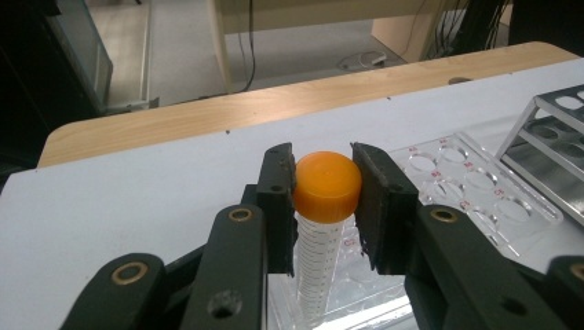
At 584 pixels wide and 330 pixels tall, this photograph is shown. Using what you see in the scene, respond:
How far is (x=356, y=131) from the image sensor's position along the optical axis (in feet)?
1.056

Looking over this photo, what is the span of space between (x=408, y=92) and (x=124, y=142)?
14.45 inches

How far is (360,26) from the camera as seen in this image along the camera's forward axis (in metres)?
2.301

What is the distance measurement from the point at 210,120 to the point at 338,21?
134.5 cm

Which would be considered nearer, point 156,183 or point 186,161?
point 156,183

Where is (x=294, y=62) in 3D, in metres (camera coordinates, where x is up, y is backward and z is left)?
(0.648, -1.885, -0.014)

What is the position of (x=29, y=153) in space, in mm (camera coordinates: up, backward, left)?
(43, -1075, 951)

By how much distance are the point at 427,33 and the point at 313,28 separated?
0.961 meters

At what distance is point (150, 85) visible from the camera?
1.731 meters

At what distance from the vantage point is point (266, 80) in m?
1.718

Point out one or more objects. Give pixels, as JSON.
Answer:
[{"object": "tube", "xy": [317, 227]}]

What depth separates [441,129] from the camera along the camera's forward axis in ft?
1.063

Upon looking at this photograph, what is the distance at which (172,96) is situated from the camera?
164.5 centimetres

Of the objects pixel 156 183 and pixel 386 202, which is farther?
pixel 156 183

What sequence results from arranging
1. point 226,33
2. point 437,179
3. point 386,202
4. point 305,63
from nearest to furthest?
point 386,202, point 437,179, point 226,33, point 305,63

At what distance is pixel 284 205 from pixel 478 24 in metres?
1.547

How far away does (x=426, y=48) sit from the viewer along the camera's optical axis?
65.19 inches

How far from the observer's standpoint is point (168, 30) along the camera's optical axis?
2331 millimetres
